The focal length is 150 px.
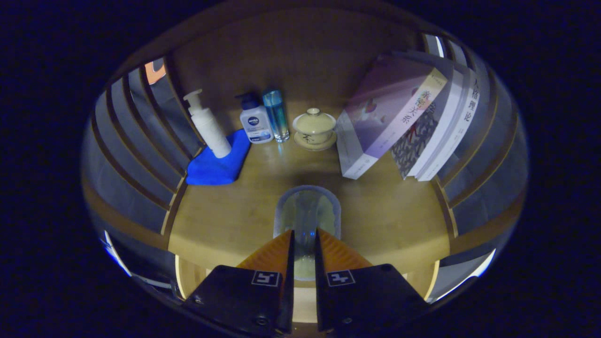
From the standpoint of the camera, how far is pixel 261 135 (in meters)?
0.30

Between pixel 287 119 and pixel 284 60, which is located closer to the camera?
pixel 284 60

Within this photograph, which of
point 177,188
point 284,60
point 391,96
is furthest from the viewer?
point 177,188

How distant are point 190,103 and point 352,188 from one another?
1.104ft

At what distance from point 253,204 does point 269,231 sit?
58mm

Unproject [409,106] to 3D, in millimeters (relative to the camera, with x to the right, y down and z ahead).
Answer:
(116, -82, 122)

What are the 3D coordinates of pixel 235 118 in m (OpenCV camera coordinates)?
(-0.159, -0.140, 0.303)

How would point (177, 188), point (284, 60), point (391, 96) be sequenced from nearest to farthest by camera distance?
point (391, 96), point (284, 60), point (177, 188)

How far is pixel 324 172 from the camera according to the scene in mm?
261

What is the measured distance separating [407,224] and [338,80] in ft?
1.00

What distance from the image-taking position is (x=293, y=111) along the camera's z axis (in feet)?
0.96

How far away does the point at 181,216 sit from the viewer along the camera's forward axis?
0.702 feet

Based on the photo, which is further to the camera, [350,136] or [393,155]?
[393,155]

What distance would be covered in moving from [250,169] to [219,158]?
84 millimetres

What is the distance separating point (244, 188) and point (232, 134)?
171 mm

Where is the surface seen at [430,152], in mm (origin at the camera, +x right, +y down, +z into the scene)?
(193, -33, 169)

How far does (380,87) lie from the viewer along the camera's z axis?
0.558 feet

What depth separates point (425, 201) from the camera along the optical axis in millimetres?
197

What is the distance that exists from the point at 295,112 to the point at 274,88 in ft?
0.25

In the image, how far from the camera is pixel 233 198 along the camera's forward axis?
24.0 cm

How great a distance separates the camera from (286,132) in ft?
1.01

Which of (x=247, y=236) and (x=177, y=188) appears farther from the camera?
(x=177, y=188)

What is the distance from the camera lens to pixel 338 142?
285 mm
